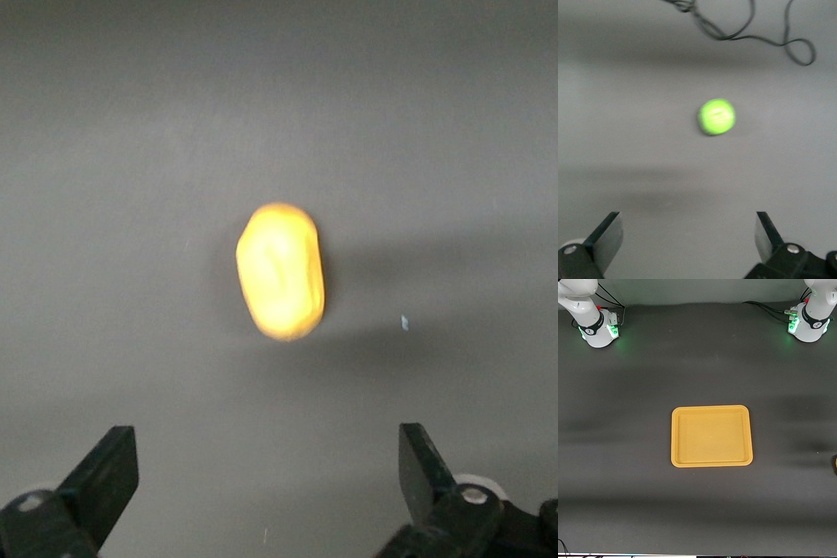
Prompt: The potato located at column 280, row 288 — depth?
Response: 29.7 cm

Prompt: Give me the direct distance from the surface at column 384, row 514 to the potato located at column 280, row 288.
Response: 23.2 cm

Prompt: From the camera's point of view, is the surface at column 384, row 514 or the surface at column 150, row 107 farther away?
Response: the surface at column 384, row 514

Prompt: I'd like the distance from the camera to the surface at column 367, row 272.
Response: 34.6 cm

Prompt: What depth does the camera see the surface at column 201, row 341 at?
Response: 36.1 cm

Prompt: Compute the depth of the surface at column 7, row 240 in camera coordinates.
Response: 35.3 cm

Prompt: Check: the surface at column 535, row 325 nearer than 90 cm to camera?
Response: yes

